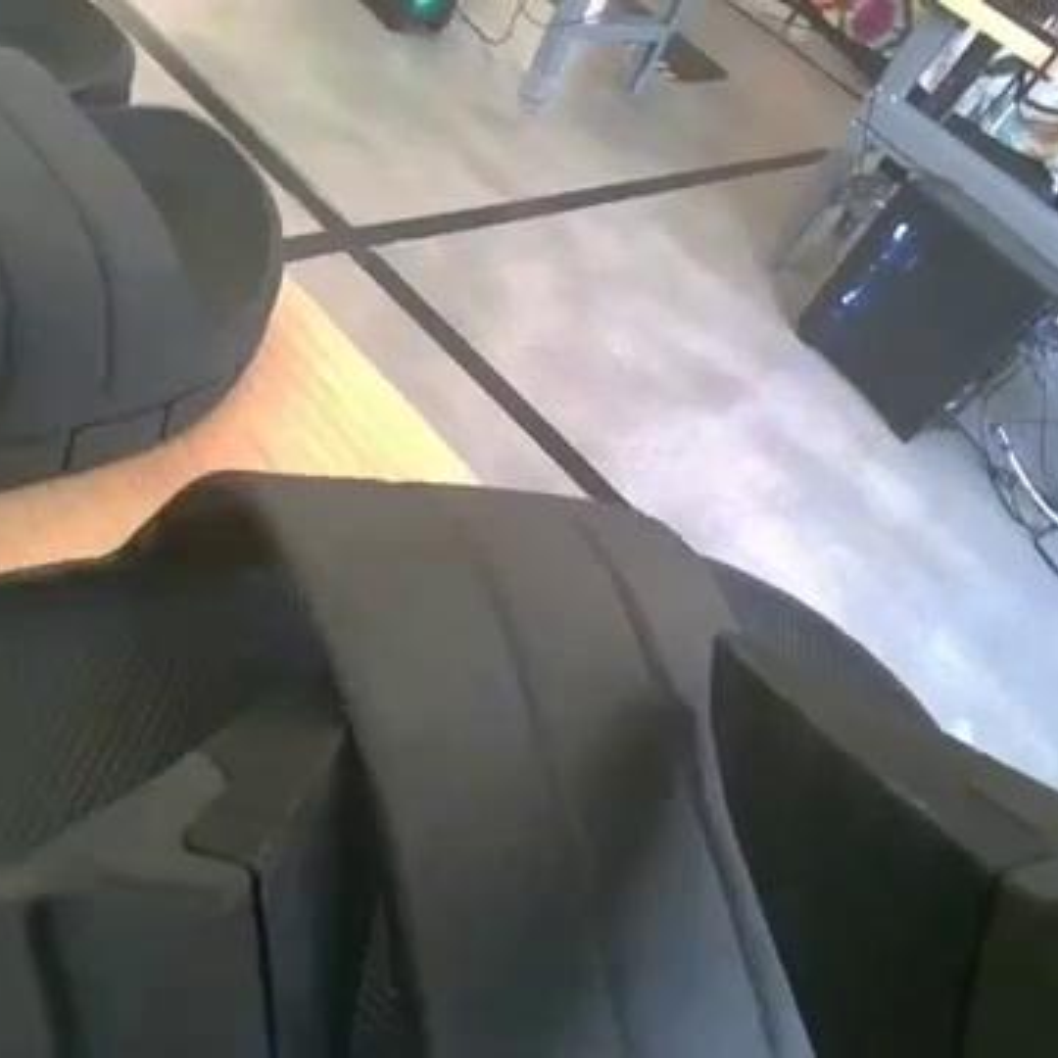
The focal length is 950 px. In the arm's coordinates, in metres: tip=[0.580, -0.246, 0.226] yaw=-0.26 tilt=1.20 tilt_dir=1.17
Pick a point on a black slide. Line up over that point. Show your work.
Black slide: pixel (471, 677)
Where the gripper would land: (559, 683)
Error right in the picture ≈ -0.013 m
Error up in the picture ≈ -0.008 m
Picture right, in the arm's axes = (cos(yaw), sin(yaw)) = (cos(-0.26), sin(-0.26)) = (0.966, -0.257)
Picture up, in the arm's axes = (-sin(yaw), cos(yaw)) = (0.257, 0.966)
Move = error right · picture right + error up · picture up = -0.013 · (0.966, -0.257) + (-0.008) · (0.257, 0.966) = (-0.015, -0.004) m
New position = tip + move = (0.580, -0.246) + (-0.015, -0.004) = (0.565, -0.250) m
Distance to move = √((-0.015)² + (-0.004)²) = 0.016 m
Lined up already (within 0.02 m)? 0.016 < 0.02, so yes
